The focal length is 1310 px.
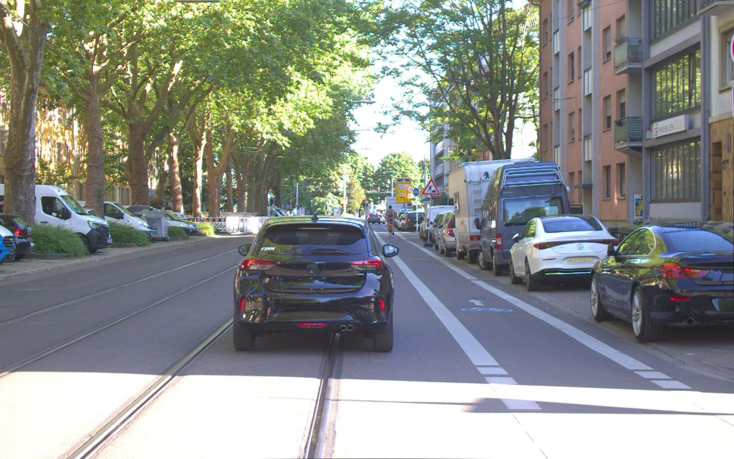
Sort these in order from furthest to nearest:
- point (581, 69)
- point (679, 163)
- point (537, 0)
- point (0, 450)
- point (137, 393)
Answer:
point (537, 0) → point (581, 69) → point (679, 163) → point (137, 393) → point (0, 450)

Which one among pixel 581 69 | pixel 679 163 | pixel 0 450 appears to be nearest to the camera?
pixel 0 450

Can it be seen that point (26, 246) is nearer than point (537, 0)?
Yes

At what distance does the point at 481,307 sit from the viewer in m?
20.7

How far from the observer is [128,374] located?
12.1 m

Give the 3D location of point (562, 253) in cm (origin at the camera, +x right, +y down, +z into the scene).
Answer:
(374, 54, 2477)

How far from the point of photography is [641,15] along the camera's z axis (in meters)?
49.4

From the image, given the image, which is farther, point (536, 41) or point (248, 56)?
point (536, 41)

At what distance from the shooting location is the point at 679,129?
43.2m

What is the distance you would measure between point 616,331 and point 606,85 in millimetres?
40482

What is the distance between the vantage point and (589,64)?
202ft

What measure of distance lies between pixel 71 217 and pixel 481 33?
29202 millimetres

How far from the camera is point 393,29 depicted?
2769 inches

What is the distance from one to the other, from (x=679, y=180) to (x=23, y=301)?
93.1 ft

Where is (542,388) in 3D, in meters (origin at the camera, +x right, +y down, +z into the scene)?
(1.55, 1.42, 11.42)

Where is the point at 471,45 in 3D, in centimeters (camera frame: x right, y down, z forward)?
(543, -903, 6640)

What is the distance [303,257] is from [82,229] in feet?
102

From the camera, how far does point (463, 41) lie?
6640 centimetres

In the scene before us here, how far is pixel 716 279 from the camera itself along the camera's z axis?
47.1ft

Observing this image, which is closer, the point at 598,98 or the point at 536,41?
the point at 598,98

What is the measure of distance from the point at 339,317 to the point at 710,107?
3005cm

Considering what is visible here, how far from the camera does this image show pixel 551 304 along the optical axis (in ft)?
71.5

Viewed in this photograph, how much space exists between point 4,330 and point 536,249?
473 inches
